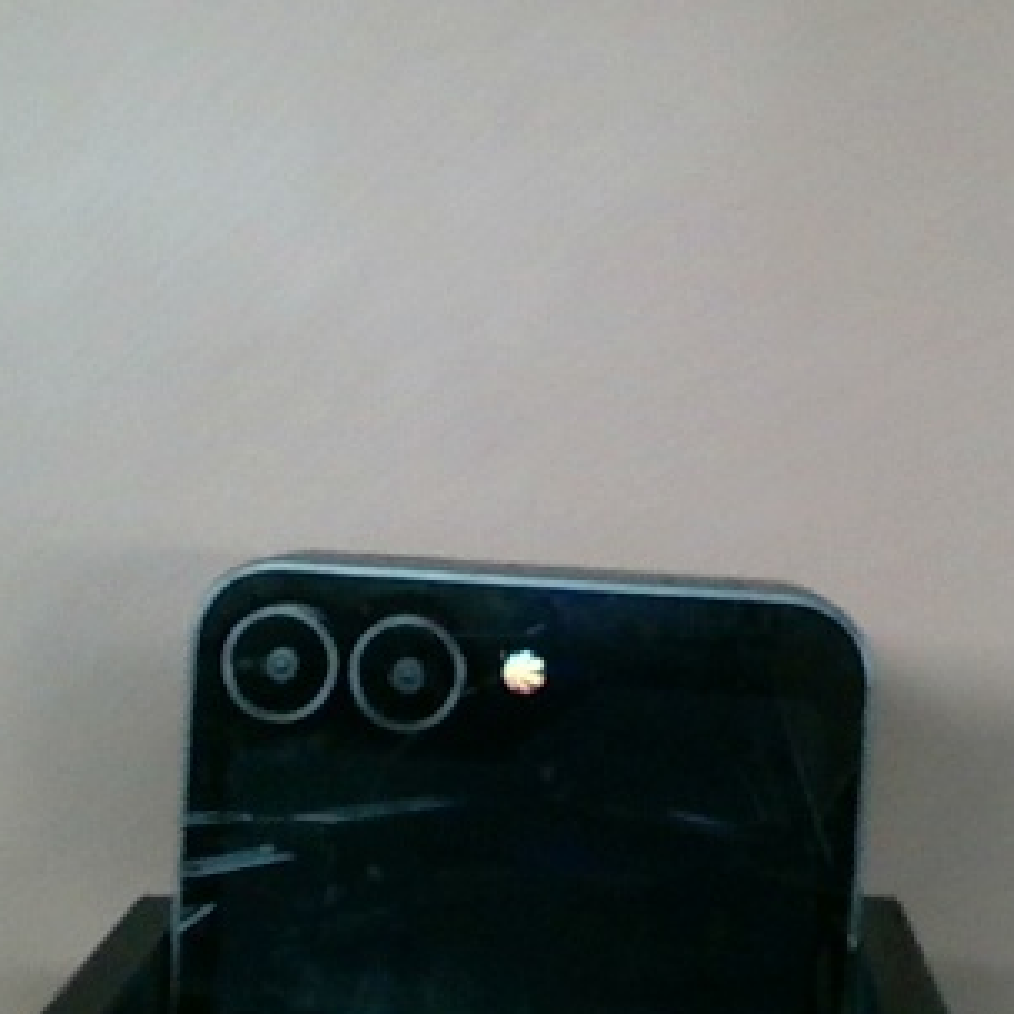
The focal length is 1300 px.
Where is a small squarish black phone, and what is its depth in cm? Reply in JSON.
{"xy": [518, 905], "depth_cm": 13.6}
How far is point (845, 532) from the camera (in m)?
0.179
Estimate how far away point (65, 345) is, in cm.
17.5
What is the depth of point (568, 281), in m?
0.178
